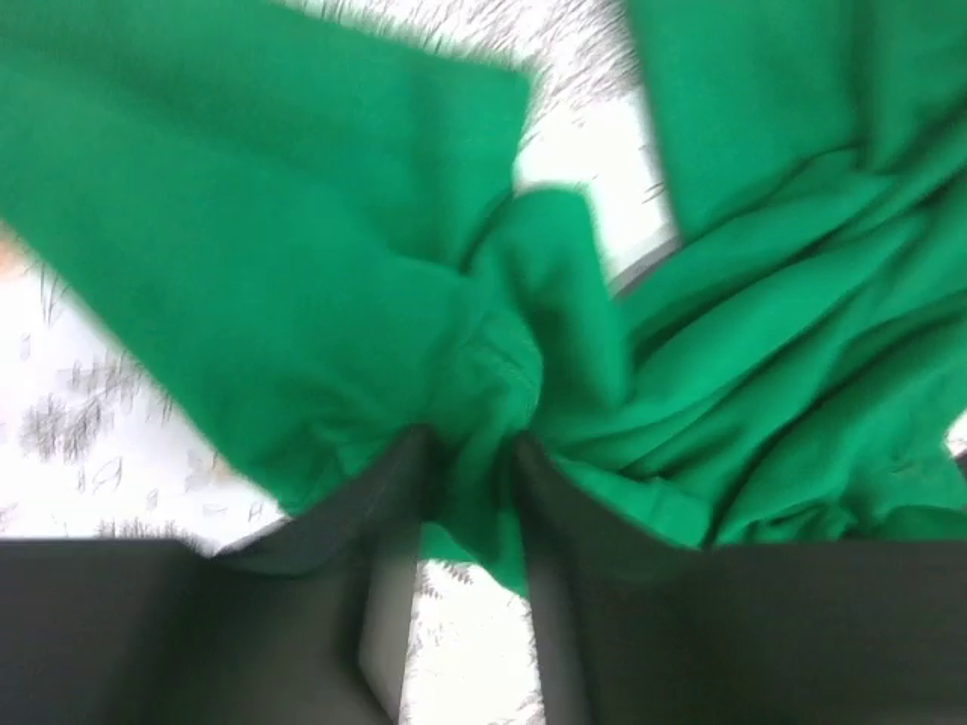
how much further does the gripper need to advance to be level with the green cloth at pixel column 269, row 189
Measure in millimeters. 41 millimeters
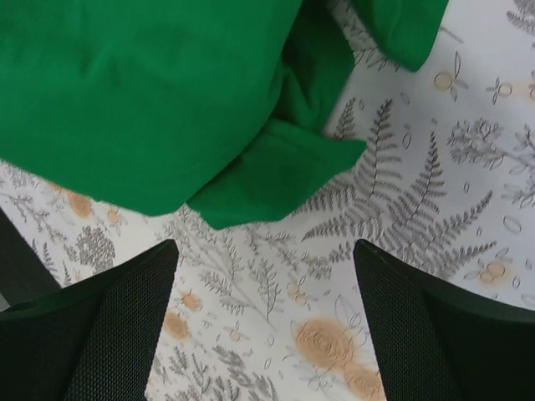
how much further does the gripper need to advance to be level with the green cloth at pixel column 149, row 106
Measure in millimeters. 39 millimeters
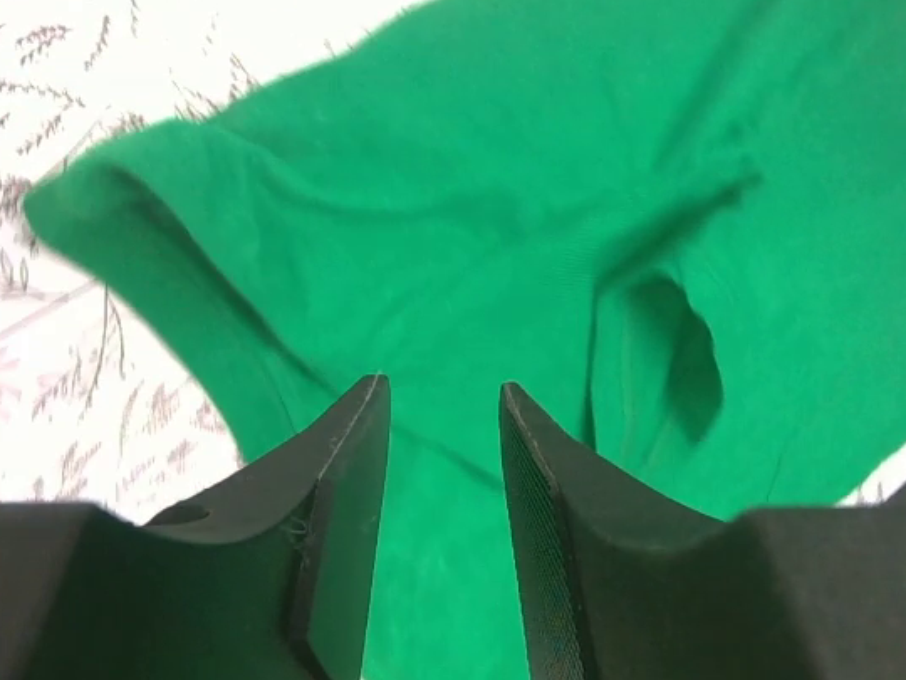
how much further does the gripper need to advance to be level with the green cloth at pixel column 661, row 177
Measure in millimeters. 143 millimeters
